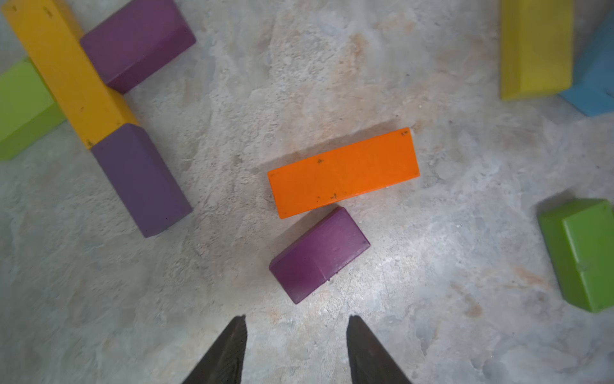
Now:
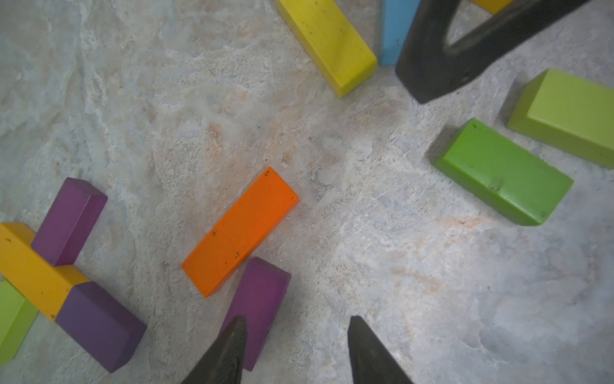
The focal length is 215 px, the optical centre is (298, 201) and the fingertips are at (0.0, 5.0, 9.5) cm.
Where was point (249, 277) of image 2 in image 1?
[333, 224]
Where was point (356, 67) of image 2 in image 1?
[547, 83]
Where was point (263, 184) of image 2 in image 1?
[394, 142]
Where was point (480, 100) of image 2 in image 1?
[609, 185]
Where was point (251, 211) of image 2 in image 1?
[368, 161]
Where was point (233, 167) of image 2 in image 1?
[359, 101]
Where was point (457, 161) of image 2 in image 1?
[569, 228]
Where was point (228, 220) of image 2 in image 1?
[340, 157]
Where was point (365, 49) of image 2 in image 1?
[567, 72]
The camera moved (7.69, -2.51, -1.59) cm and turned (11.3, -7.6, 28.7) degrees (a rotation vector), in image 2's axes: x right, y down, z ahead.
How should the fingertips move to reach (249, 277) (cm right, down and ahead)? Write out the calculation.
Same point in image 1: (333, 224)
Lens distortion: small
Corrected for the turn = (333, 224) rotated by (-11.3, 7.6, -28.7) degrees = (382, 239)
Disparity in x = 382 - 249 = 133 px
Pixels from centre = 382 - 298 = 84 px
Depth = (focal length * move right - pixels from centre * move ahead) / disparity = (215 * 7.69 - 84 * (-1.59)) / 133 = (1653.35 - (-133.56)) / 133 = 1786.91 / 133 = 13.4 cm
Right of the camera ≈ -3.1 cm
Down from the camera ≈ 4.4 cm
Offset = (right, down, depth) - fingertips = (-3.1, 4.4, 13.4) - (0.0, 5.0, 9.5) = (-3.1, -0.6, 3.9) cm
Is that point where the fingertips would close? no
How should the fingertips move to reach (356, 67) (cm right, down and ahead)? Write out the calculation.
Same point in image 1: (547, 83)
Lens distortion: small
Corrected for the turn = (547, 83) rotated by (-11.3, 7.6, -28.7) degrees = (497, 12)
Disparity in x = 497 - 356 = 141 px
Pixels from centre = 497 - 298 = 199 px
Depth = (focal length * move right - pixels from centre * move ahead) / disparity = (215 * 7.69 - 199 * (-1.59)) / 141 = (1653.35 - (-316.41)) / 141 = 1969.76 / 141 = 14.0 cm
Right of the camera ≈ 3.8 cm
Down from the camera ≈ -8.2 cm
Offset = (right, down, depth) - fingertips = (3.8, -8.2, 14.0) - (0.0, 5.0, 9.5) = (3.8, -13.2, 4.5) cm
Is that point where the fingertips would close? no
